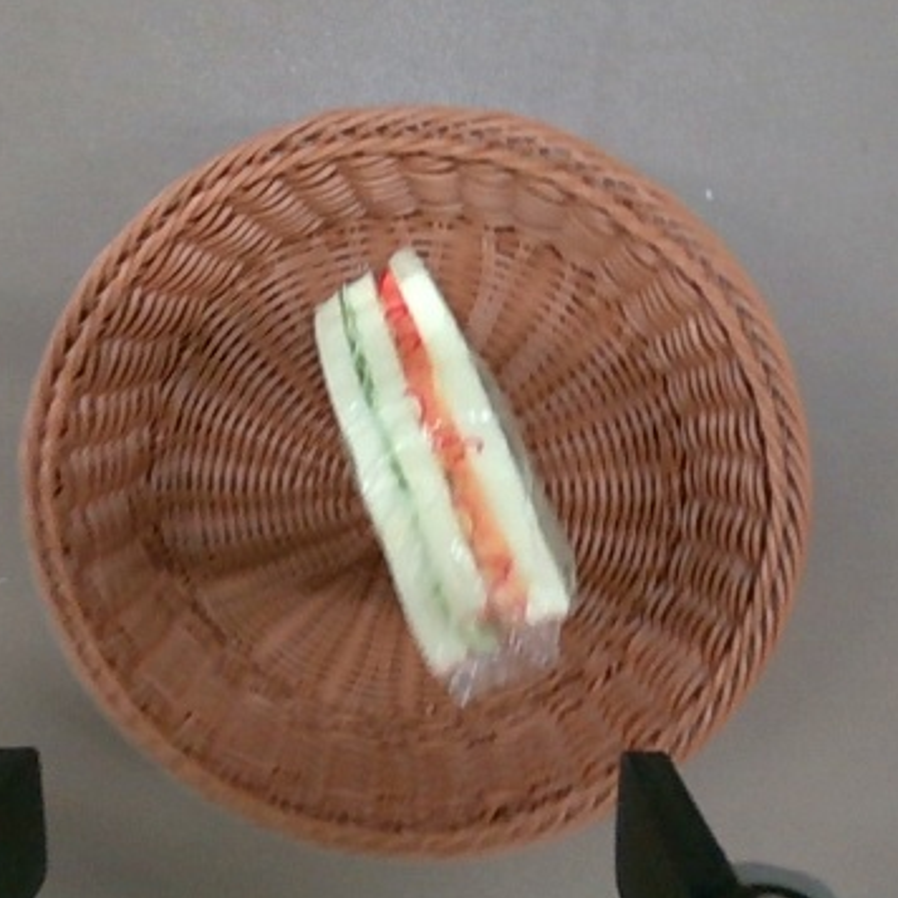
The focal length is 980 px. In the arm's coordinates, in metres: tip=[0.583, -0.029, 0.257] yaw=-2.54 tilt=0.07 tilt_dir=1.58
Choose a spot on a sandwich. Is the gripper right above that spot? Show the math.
Sandwich: pixel (437, 465)
Where the gripper would land: (388, 510)
Gap right in the image ≈ 0.015 m
Gap up in the image ≈ 0.014 m
Image right, in the arm's axes = (cos(yaw), sin(yaw)) = (cos(-2.54), sin(-2.54)) = (-0.824, -0.566)
Image up, in the arm's axes = (-sin(yaw), cos(yaw)) = (0.566, -0.824)
Move = gap right * image right + gap up * image up = 0.015 * (-0.824, -0.566) + 0.014 * (0.566, -0.824) = (-0.004, -0.020) m
Goal = tip + move = (0.583, -0.029) + (-0.004, -0.020) = (0.579, -0.049) m
Distance to move = sqrt((-0.004)^2 + (-0.020)^2) = 0.02040 m
Lined up (within 0.02 m)? 0.02040 >= 0.02, so no
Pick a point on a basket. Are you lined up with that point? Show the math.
Basket: pixel (180, 493)
Where the gripper would land: (388, 510)
Gap right in the image ≈ -0.093 m
Gap up in the image ≈ -0.020 m
Image right, in the arm's axes = (cos(yaw), sin(yaw)) = (cos(-2.54), sin(-2.54)) = (-0.824, -0.566)
Image up, in the arm's axes = (-sin(yaw), cos(yaw)) = (0.566, -0.824)
Move = gap right * image right + gap up * image up = -0.093 * (-0.824, -0.566) + (-0.020) * (0.566, -0.824) = (0.065, 0.069) m
Goal = tip + move = (0.583, -0.029) + (0.065, 0.069) = (0.648, 0.040) m
Distance to move = sqrt(0.065^2 + 0.069^2) = 0.095 m
Lined up (within 0.02 m)? 0.095 >= 0.02, so no
